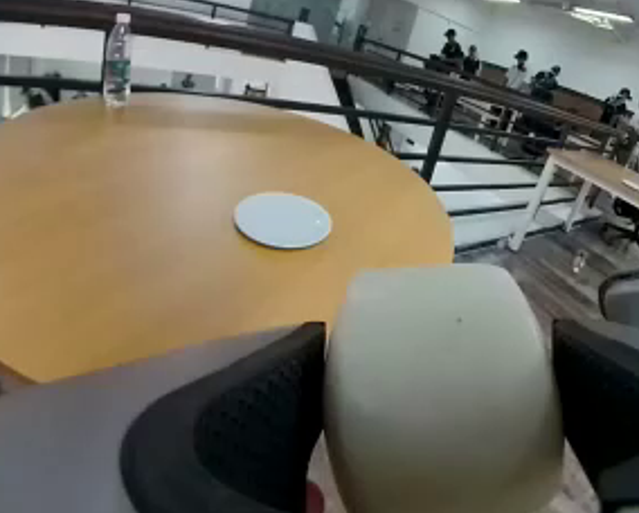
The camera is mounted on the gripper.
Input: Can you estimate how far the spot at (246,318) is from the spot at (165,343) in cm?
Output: Straight line: 8.9 cm.
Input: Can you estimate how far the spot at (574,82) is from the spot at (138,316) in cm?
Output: Straight line: 704.2 cm.
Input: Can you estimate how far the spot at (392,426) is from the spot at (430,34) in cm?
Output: Straight line: 777.3 cm.
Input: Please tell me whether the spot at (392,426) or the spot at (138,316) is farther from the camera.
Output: Probably the spot at (138,316).
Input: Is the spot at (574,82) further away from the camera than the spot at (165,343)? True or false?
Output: True
